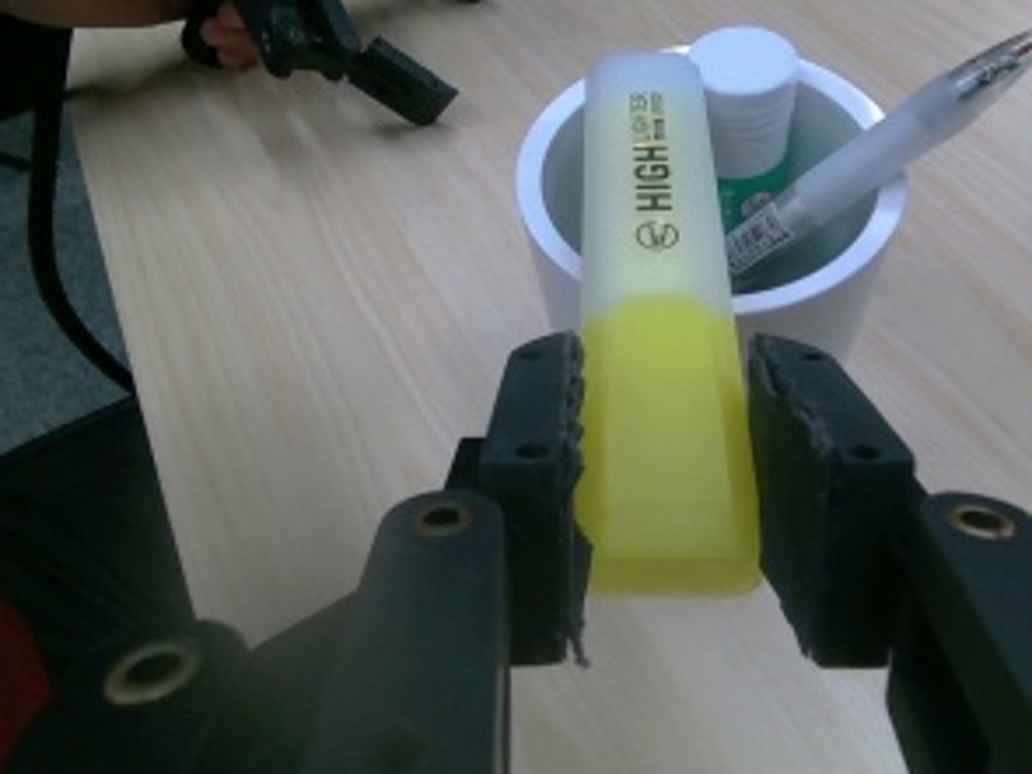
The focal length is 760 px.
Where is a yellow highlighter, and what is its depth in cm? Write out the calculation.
Position in the image: (662, 309)
Endpoints: (583, 328), (734, 321)
Span in the image = √((734 - 583)² + (328 - 321)²) = 151 px
True span ≈ 2.2 cm
Depth = focal length · true span / span in the image = 760 · 2.2 / 151 = 11.1 cm
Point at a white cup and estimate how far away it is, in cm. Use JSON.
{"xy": [827, 292], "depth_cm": 14.9}
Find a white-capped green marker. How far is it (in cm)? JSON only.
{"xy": [750, 92], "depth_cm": 16.5}
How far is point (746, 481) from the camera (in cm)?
9.3
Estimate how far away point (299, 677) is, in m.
0.062
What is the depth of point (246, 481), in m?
0.243
